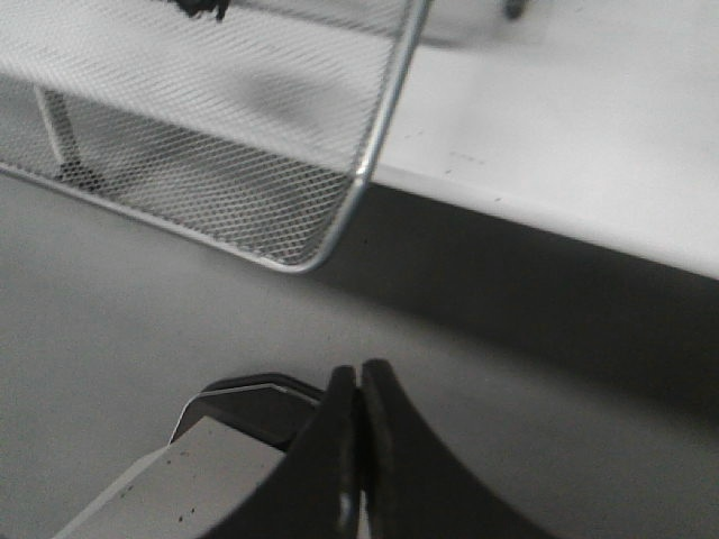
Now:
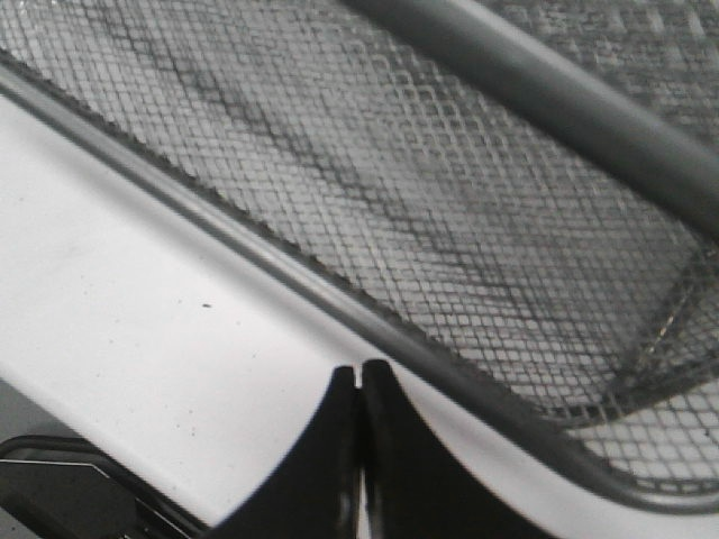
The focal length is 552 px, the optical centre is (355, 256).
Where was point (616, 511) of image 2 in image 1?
[540, 69]
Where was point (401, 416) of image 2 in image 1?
on the gripper
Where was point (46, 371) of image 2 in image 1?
[208, 103]
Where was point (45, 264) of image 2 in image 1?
[193, 55]
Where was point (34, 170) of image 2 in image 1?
[175, 16]
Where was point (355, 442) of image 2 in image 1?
on the gripper
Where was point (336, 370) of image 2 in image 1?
on the gripper
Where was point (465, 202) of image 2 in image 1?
out of view
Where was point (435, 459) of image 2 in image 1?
on the gripper
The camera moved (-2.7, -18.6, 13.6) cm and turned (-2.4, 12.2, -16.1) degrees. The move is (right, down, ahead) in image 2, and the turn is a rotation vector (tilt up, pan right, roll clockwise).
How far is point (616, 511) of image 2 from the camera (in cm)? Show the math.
Same point in image 1: (540, 69)
Lens distortion: small
Corrected for the turn = (540, 69) rotated by (2.4, -12.2, 16.1) degrees = (464, 95)
Disparity in y = 95 - 511 = -416 px
Pixels from centre = 95 - 256 = -161 px
Depth = (focal length × move down - pixels from centre × move ahead) / disparity = (552 × (-18.6) - (-161) × 13.6) / (-416) = (-10267.2 - (-2189.6)) / (-416) = -8077.6 / (-416) = 19.4 cm
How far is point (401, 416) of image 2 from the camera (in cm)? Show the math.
Same point in image 1: it moves with the camera, so can't triangulate
Depth ≈ 8.9 cm
